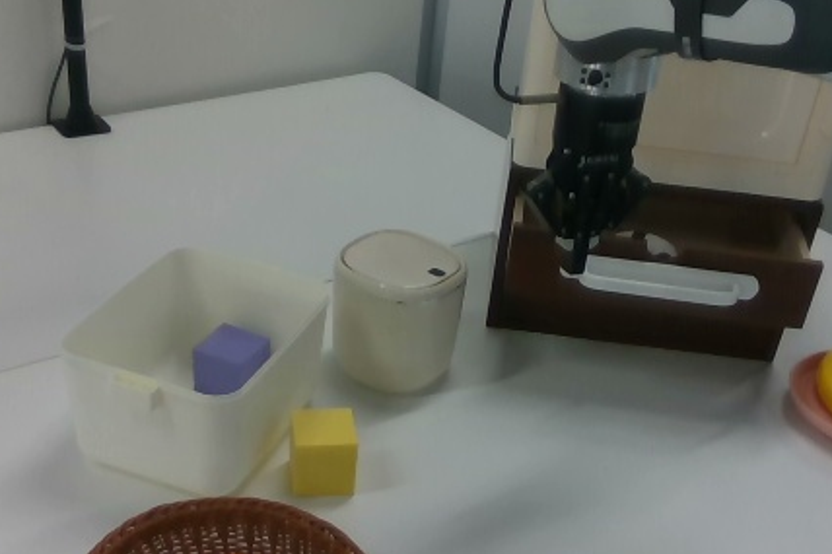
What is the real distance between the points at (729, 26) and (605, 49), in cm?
11.1
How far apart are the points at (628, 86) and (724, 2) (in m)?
0.226
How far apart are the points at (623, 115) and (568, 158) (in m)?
0.060
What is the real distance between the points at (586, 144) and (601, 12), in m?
0.197
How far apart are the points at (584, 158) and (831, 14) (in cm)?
34.6
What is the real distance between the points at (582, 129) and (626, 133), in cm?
3.8
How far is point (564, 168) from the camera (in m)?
1.030
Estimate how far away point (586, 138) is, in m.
1.005
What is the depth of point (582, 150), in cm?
101.2
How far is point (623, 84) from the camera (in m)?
0.972
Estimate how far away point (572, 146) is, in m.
1.016
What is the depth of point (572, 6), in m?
0.835
